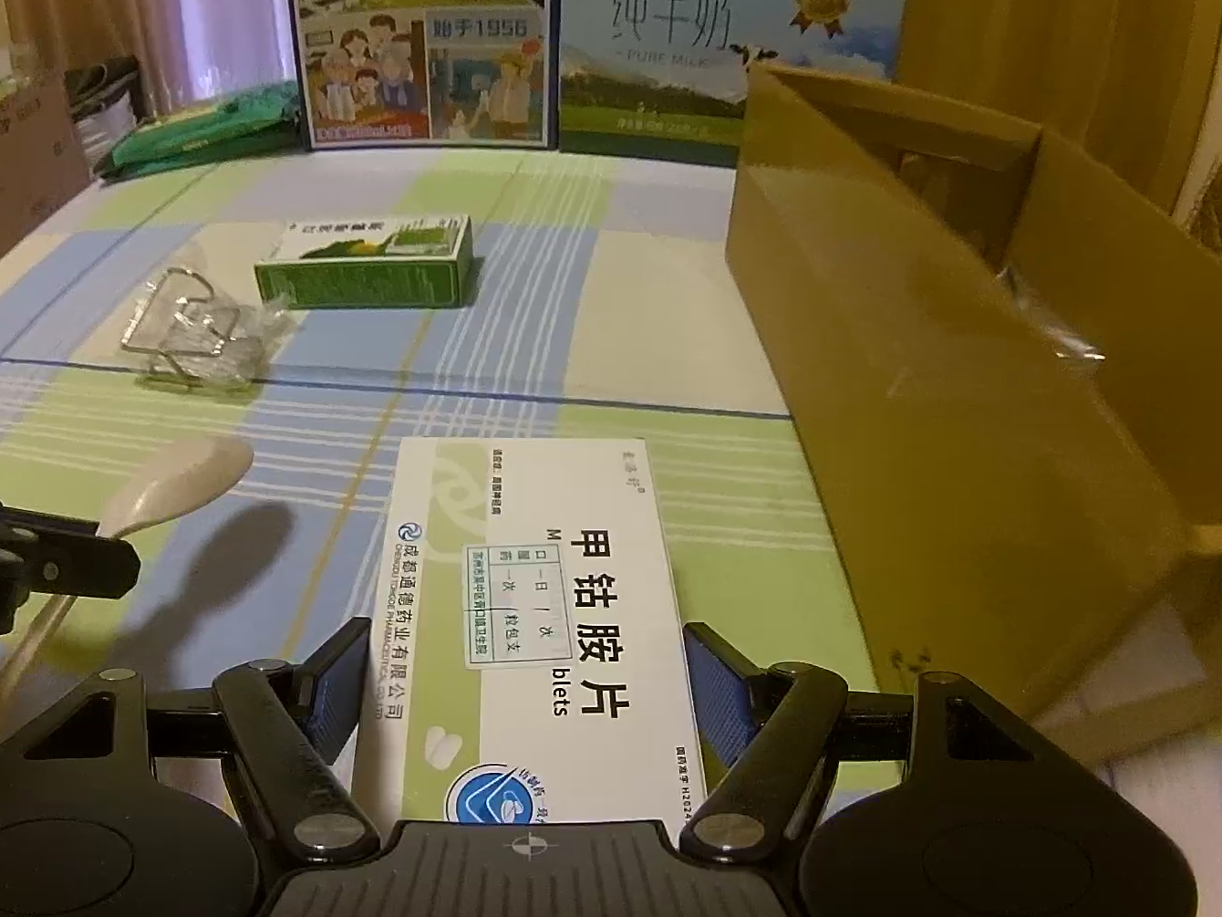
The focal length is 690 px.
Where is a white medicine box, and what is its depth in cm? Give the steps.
Pixel: (531, 625)
Edge pixels: (372, 632), (682, 640)
Size in the image = √((682 − 372)² + (640 − 632)²) = 310 px
True size ≈ 6.3 cm
Distance from the camera = focal length × true size ÷ size in the image = 690 × 6.3 ÷ 310 = 14.0 cm
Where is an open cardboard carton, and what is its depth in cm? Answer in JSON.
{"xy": [941, 388], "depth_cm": 16.3}
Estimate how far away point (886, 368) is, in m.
0.196
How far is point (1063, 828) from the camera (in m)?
0.045
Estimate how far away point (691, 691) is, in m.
0.127
